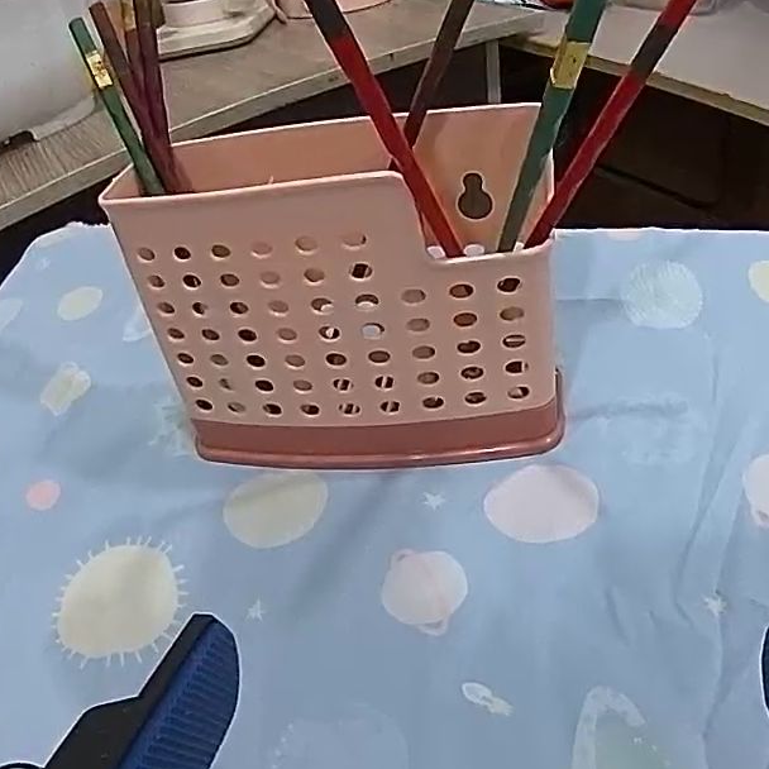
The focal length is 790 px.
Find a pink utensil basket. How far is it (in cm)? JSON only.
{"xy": [316, 339], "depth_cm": 32.5}
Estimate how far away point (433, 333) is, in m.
0.325
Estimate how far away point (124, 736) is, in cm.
7.6
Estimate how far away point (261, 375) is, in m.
0.342
